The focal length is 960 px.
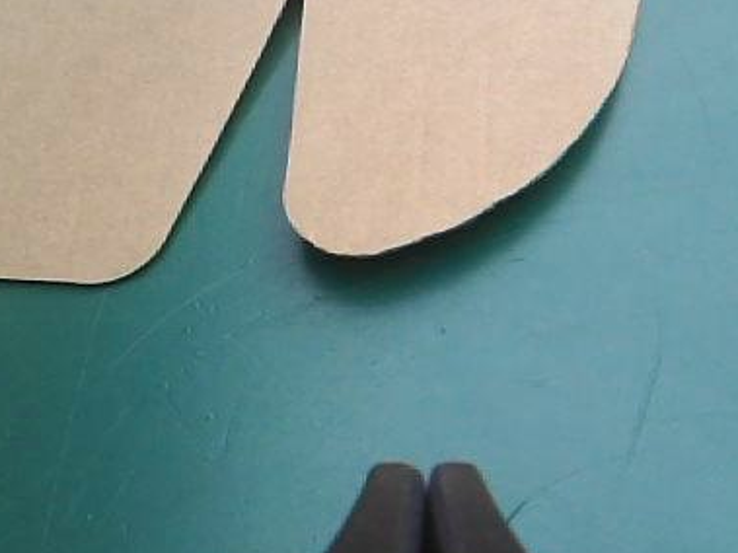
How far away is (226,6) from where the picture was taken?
0.268 m

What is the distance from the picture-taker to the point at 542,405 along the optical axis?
0.720 ft

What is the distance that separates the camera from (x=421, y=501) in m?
0.105

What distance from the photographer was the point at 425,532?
3.93 inches

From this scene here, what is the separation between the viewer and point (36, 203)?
249 mm

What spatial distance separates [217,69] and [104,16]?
1.47 inches

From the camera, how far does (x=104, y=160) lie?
0.252 m

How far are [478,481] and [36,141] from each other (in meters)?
0.185

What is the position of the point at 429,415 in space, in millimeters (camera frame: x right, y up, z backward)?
(14, -32, -219)

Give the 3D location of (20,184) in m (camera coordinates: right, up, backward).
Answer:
(-0.089, 0.024, -0.251)

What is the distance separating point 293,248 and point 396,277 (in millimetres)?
27

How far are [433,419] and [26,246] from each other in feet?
0.361

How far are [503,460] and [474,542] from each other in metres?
0.120

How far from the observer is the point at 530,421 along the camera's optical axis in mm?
219

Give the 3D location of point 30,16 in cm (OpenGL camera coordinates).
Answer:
(-9.3, 7.2, -27.2)

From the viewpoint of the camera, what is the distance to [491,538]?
0.097 meters

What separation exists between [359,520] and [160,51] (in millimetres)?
193

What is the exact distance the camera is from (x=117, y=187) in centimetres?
24.8
